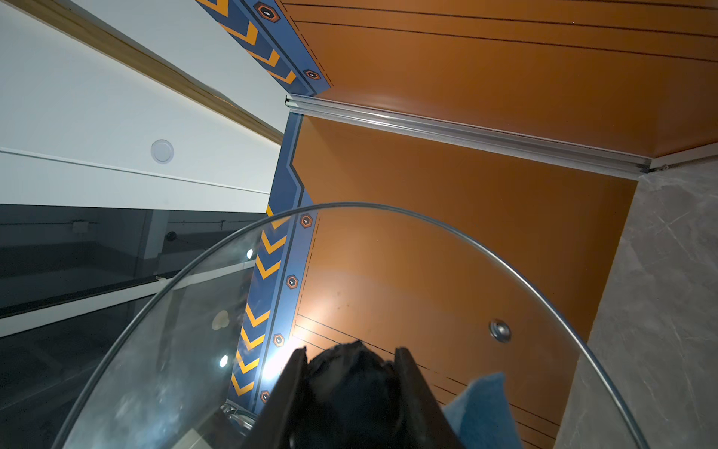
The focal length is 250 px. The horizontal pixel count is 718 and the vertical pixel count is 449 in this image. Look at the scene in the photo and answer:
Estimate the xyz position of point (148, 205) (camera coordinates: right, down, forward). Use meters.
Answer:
(-1.270, -0.080, 1.573)

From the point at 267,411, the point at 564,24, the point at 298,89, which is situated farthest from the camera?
the point at 298,89

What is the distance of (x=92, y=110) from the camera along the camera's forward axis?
1.190 meters

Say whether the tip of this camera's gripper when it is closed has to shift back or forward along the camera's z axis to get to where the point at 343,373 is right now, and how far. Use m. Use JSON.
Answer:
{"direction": "back", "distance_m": 0.018}

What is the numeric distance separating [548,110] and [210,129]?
1.945 meters

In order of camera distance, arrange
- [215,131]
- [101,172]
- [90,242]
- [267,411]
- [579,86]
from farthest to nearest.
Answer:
[90,242] > [215,131] > [101,172] > [579,86] > [267,411]

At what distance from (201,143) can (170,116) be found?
0.264 meters

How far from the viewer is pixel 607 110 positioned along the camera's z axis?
45.0 cm

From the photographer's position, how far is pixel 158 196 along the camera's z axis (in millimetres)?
1609

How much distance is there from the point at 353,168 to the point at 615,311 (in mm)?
693

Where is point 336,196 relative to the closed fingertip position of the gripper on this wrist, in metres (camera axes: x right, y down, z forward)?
(-0.049, -0.118, 0.704)

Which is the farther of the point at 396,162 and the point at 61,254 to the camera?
the point at 61,254

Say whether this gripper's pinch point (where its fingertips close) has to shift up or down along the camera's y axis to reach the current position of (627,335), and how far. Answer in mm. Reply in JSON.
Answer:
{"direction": "down", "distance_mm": 160}

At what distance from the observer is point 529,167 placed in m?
0.660

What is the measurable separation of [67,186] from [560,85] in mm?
1868

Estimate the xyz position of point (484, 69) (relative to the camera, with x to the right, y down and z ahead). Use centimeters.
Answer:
(22.8, -23.9, 42.9)

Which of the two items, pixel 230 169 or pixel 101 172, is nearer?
pixel 101 172

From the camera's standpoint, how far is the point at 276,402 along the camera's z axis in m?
0.068

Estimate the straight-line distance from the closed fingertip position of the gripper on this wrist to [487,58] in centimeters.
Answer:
47.7

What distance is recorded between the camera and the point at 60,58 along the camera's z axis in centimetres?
104.5

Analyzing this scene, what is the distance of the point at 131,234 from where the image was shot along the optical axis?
1.983 meters

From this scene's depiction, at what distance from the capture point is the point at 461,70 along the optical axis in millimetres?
453

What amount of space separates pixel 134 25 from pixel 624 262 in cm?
203.0

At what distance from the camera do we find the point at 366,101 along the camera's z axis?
70.4cm

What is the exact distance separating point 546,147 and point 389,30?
1.634 ft

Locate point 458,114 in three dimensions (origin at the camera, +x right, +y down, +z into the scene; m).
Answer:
(0.266, -0.244, 0.626)

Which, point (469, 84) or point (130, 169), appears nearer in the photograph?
point (469, 84)
